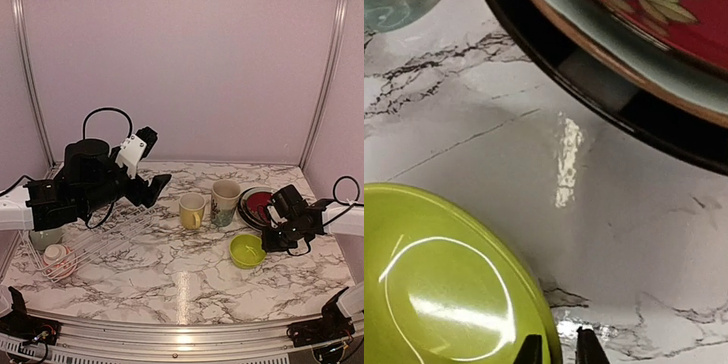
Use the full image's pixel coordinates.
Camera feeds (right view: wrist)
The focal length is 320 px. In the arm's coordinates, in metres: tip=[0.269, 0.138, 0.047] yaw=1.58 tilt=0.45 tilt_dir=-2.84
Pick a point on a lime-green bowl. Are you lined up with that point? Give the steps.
Lime-green bowl: at (420, 308)
Spot straight below the gripper: (555, 347)
Error right in the picture ≈ -0.068 m
Error up in the picture ≈ -0.006 m, after correcting for the viewing angle (in raw pixels, the point is above the landing spot)
Picture right, in the arm's axes = (cos(yaw), sin(yaw)) = (cos(1.58), sin(1.58)) = (-0.009, 1.000)
Picture up, in the arm's axes = (-sin(yaw), cos(yaw)) = (-1.000, -0.009)
Move = error right × picture right + error up × picture up = -0.068 × (-0.009, 1.000) + (-0.006) × (-1.000, -0.009) = (0.007, -0.068) m
Goal = tip + move = (0.269, 0.138) + (0.007, -0.068) = (0.276, 0.070) m
Distance to move = √(0.007² + (-0.068)²) = 0.068 m
Lined up (within 0.02 m)? 0.068 ≥ 0.02, so no
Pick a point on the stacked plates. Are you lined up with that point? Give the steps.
Stacked plates: at (708, 75)
Spot straight below the gripper: (555, 347)
Error right in the picture ≈ 0.045 m
Error up in the picture ≈ 0.082 m
Picture right, in the arm's axes = (cos(yaw), sin(yaw)) = (cos(1.58), sin(1.58)) = (-0.009, 1.000)
Picture up, in the arm's axes = (-sin(yaw), cos(yaw)) = (-1.000, -0.009)
Move = error right × picture right + error up × picture up = 0.045 × (-0.009, 1.000) + 0.082 × (-1.000, -0.009) = (-0.082, 0.044) m
Goal = tip + move = (0.269, 0.138) + (-0.082, 0.044) = (0.187, 0.182) m
Distance to move = √((-0.082)² + 0.044²) = 0.093 m
Lined up (within 0.02 m)? 0.093 ≥ 0.02, so no
